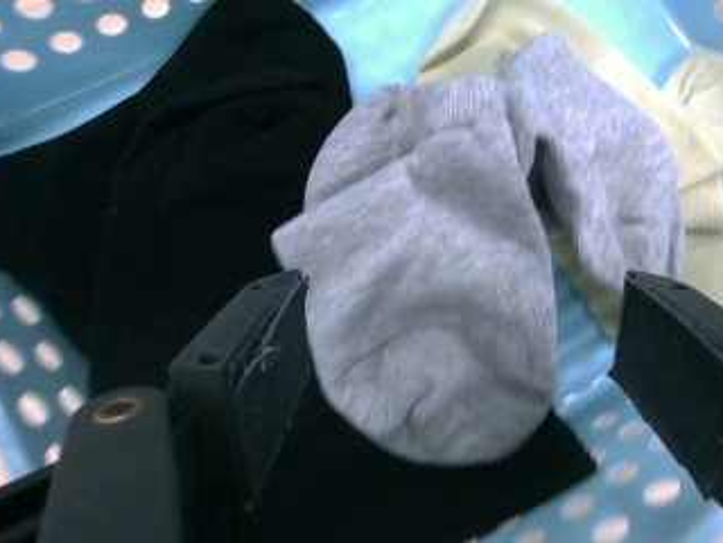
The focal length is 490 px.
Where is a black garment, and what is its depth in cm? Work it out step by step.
Position in the image: (127, 216)
Endpoints: (34, 291), (328, 40)
Apparent size = sqrt((328 - 34)^2 + (291 - 40)^2) = 387 px
Physical size ≈ 12.6 cm
Distance = focal length * physical size / apparent size = 490 * 12.6 / 387 = 16.0 cm
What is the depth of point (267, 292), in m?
0.089
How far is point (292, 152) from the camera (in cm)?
16.4
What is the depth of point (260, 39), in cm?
17.2
